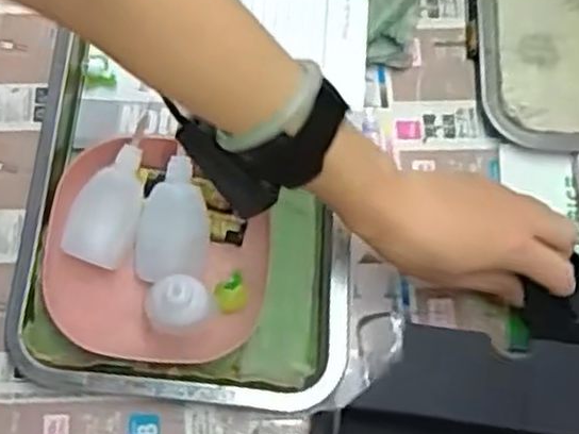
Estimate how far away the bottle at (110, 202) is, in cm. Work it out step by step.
Opposite edges: (147, 113), (103, 269)
Physical span ≈ 10.7 cm
Span in the image = √((147 - 103)² + (269 - 113)²) = 162 px
Focal length ≈ 770 px
Distance = focal length × physical span / span in the image = 770 × 10.7 / 162 = 50.9 cm
